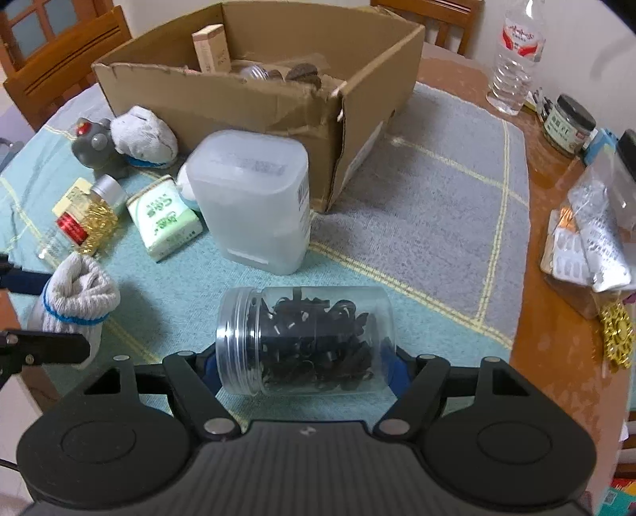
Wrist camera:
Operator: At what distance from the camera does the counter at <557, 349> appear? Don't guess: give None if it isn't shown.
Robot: 0.172 metres
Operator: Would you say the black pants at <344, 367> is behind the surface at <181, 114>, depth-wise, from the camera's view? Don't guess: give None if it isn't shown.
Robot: None
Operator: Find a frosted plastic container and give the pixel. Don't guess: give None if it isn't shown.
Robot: <254, 198>
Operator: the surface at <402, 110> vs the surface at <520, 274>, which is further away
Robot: the surface at <402, 110>
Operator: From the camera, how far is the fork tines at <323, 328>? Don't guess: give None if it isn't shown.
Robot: None
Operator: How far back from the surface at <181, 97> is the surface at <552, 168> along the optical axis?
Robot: 0.097 metres
